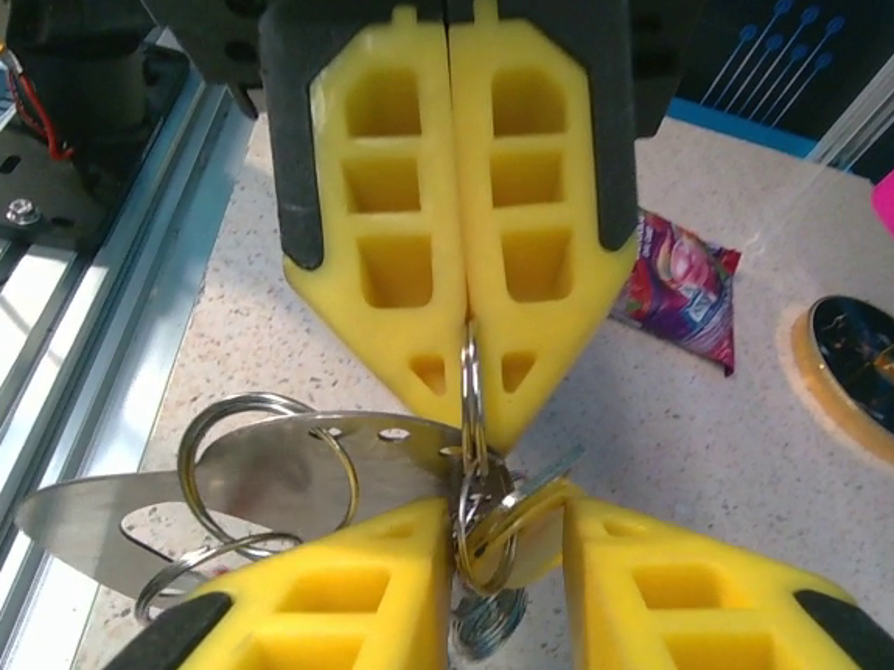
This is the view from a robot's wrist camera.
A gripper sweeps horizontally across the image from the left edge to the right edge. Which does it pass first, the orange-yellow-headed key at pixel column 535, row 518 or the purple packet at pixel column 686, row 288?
the orange-yellow-headed key
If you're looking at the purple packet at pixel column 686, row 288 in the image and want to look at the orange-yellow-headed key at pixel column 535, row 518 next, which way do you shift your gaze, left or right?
left
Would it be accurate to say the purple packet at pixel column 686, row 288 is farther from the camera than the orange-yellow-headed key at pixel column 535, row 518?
yes
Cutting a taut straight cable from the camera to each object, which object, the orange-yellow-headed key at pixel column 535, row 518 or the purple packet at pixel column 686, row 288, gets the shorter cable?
the orange-yellow-headed key
